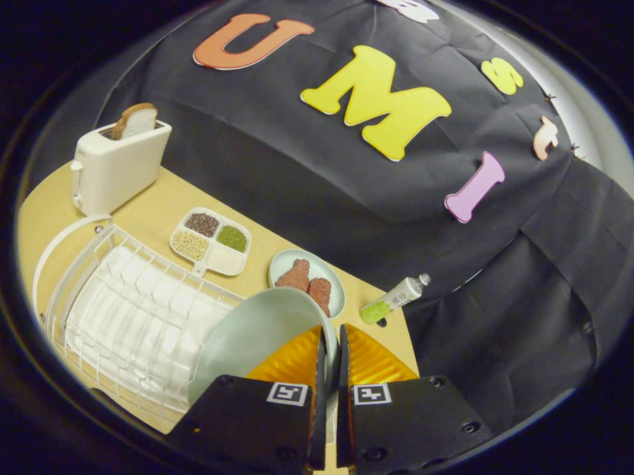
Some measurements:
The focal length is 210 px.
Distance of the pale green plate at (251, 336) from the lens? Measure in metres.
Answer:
0.203 m from the camera.
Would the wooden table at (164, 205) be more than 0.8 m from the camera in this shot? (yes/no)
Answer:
no
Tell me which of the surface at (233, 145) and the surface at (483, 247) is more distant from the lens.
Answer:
The farther one is the surface at (483, 247).
